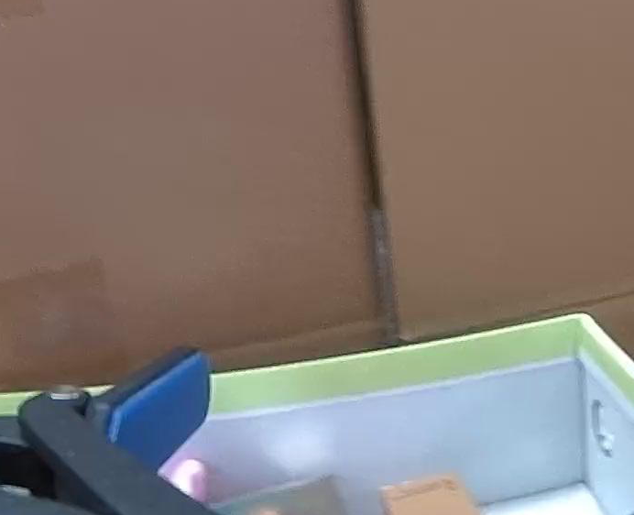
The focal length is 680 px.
Work out how far pixel (x=513, y=425) is from the camera's viewpoint. Give it in cm.
It's about 26.1 cm away.

Checking: how far is pixel (x=433, y=449) from my camera right now, in cm?
That's 25.8 cm.

Find the distance between pixel (x=428, y=111) and the camera. Give it in cm.
Approximately 28.4 cm.

What's the z-distance of pixel (x=29, y=54) from the camera, in cm?
About 26.0 cm.

